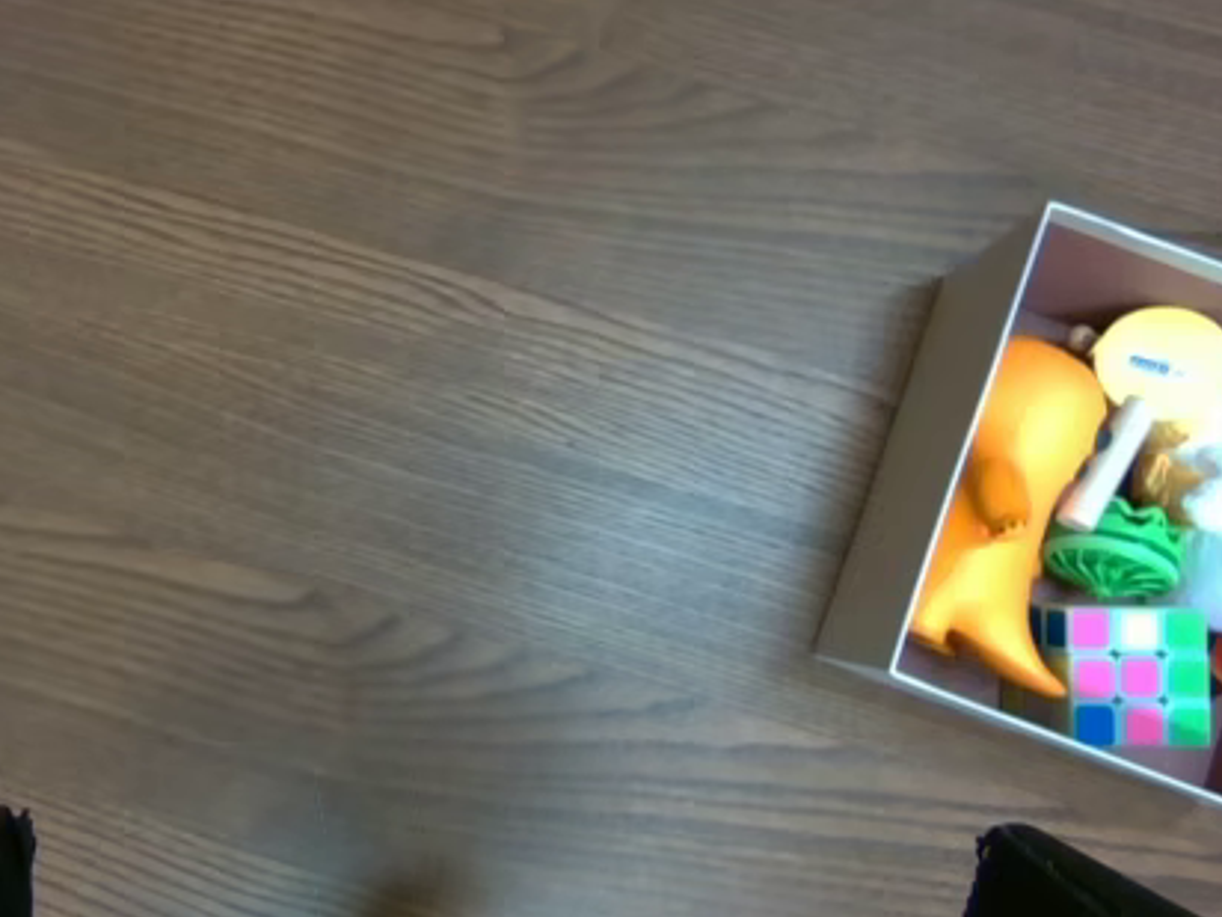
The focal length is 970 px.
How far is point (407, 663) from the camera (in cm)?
44.1
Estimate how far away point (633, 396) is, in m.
0.451
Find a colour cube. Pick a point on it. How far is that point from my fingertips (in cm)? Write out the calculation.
Where the fingertips would meet: at (498, 857), depth: about 9.5 cm
Colour cube: at (1128, 651), depth: about 38.1 cm
Forward = object depth - fingertip depth = 38.1 - 9.5 = 28.6 cm
Right of the fingertips: about 24.8 cm
Down from the fingertips: about 2.0 cm
Distance = sqrt(forward^2 + right^2 + down^2) = sqrt(28.6^2 + 24.8^2 + 2.0^2) = 37.9 cm
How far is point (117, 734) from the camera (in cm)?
43.9
